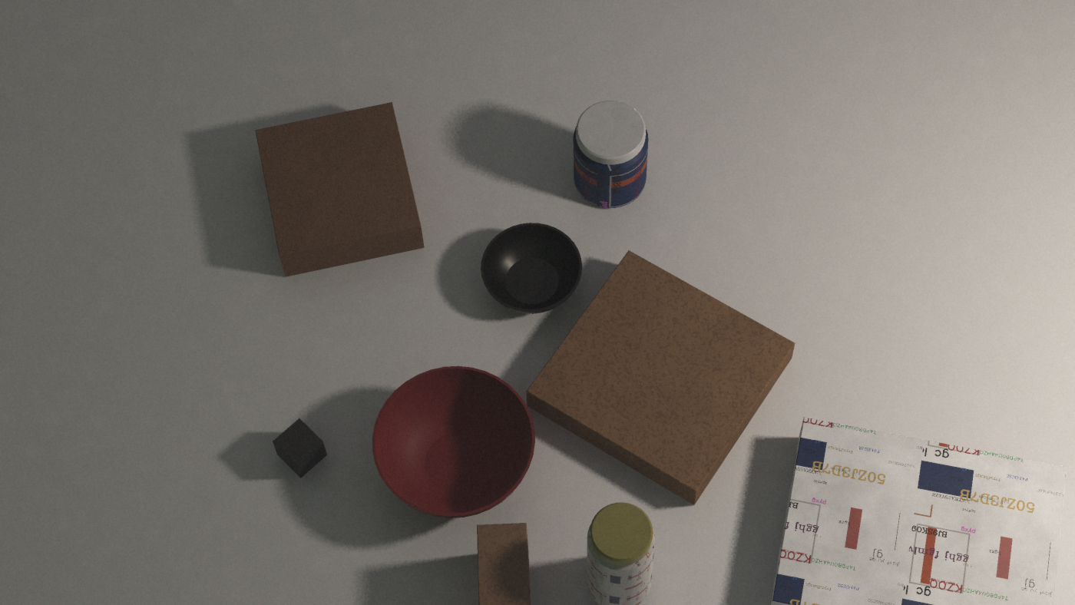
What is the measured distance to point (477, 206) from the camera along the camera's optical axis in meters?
2.204

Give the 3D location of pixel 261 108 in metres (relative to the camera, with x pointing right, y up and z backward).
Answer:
(-0.326, 0.229, -2.272)

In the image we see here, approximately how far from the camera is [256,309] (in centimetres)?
214.9

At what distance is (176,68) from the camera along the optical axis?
230.2 cm

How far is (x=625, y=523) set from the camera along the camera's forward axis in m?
1.862

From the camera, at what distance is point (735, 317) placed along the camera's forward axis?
2.087 m

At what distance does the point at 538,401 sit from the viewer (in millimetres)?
2053

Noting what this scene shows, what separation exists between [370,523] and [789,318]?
1.686 ft

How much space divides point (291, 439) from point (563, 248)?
375 millimetres

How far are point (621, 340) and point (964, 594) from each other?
0.447m

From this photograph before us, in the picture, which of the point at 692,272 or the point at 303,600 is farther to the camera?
the point at 692,272

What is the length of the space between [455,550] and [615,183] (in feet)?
1.473

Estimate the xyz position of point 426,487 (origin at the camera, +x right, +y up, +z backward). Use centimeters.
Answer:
(-11.8, -19.6, -203.9)

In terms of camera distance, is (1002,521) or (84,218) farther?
(84,218)

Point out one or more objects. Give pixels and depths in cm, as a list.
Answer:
- jar (620,555): 184.7 cm

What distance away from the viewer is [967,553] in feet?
6.367

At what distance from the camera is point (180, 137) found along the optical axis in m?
2.256
